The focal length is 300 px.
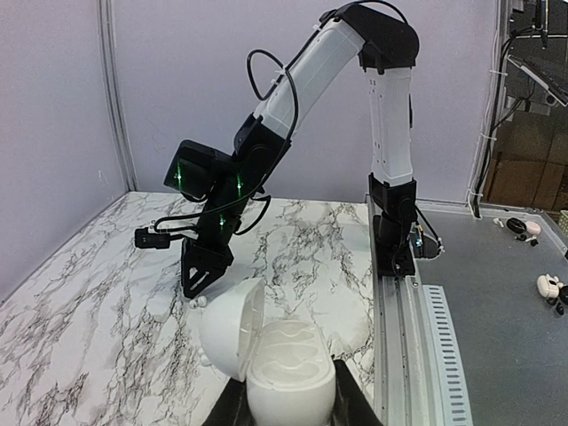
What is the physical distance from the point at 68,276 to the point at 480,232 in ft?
2.985

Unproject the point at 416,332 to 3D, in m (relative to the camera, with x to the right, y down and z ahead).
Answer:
(0.186, 0.165, 0.389)

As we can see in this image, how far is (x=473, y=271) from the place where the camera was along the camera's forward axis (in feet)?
1.612

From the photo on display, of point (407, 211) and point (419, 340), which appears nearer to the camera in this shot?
point (419, 340)

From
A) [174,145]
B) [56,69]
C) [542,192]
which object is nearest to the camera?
[56,69]

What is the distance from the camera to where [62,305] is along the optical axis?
42.5cm

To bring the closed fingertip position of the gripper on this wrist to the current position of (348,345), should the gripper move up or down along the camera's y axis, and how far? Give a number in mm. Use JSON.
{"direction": "down", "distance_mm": 118}

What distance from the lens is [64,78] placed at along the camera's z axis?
1.828ft

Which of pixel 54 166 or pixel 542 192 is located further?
pixel 542 192

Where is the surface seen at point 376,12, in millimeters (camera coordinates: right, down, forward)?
(111, -262, 309)

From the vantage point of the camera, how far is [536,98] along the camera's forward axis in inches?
21.21

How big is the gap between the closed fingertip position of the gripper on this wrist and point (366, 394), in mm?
283

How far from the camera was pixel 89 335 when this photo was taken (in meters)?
0.379

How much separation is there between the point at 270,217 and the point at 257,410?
61.1 cm

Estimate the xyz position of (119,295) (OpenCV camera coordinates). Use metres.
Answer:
(-0.301, 0.135, 0.461)

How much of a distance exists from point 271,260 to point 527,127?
2.560 meters

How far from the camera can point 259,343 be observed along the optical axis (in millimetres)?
81

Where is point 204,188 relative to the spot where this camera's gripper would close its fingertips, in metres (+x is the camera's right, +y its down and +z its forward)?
(-0.117, -0.094, 0.304)

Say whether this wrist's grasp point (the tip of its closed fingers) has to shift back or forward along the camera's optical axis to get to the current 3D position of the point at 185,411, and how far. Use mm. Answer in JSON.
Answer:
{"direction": "forward", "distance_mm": 200}

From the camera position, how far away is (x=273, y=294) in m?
0.467

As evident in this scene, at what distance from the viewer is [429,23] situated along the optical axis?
0.522 m

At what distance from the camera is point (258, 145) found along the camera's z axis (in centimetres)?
37.4

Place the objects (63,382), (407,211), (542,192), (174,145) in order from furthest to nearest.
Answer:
(542,192) → (174,145) → (407,211) → (63,382)

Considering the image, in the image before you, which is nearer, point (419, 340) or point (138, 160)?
point (419, 340)

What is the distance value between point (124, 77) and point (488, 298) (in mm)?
1041

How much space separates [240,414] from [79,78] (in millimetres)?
881

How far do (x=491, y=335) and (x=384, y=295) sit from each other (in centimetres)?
19.0
